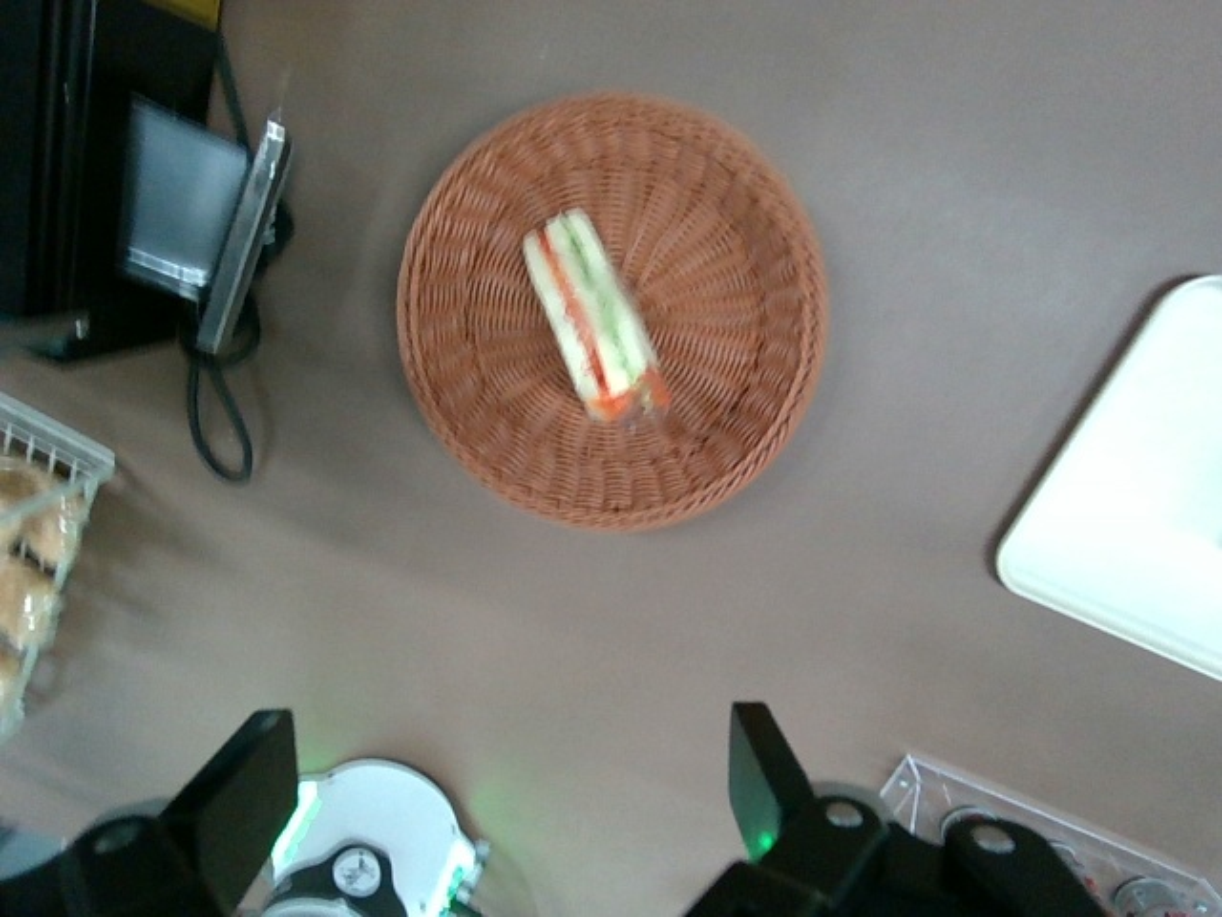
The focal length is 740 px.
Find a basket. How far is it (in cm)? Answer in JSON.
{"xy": [480, 394], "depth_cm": 56.2}
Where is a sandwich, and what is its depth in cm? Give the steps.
Pixel: (596, 325)
Edge pixels: (554, 334), (630, 303)
Span in pixels = √((630 - 554)² + (334 - 303)²) = 82 px
Real span ≈ 5.2 cm
Depth = focal length × real span / span in pixels = 740 × 5.2 / 82 = 46.9 cm
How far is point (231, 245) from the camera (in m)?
0.489
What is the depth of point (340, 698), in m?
0.687
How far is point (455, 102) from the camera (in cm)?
51.9
